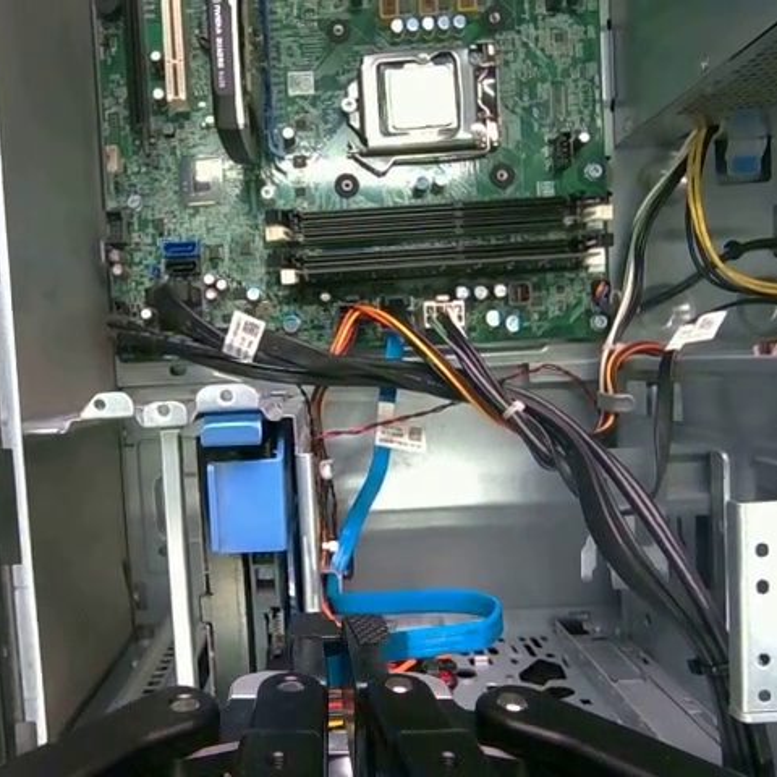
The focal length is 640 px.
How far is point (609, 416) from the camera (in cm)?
28.9
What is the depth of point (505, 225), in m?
0.304
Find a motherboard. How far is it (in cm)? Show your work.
Pixel: (316, 157)
Edges: (104, 172), (606, 172)
Apparent size = 606 - 104 = 502 px
Physical size: about 24.5 cm
Distance = focal length * physical size / apparent size = 640 * 24.5 / 502 = 31.2 cm
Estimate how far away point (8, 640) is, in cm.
17.5
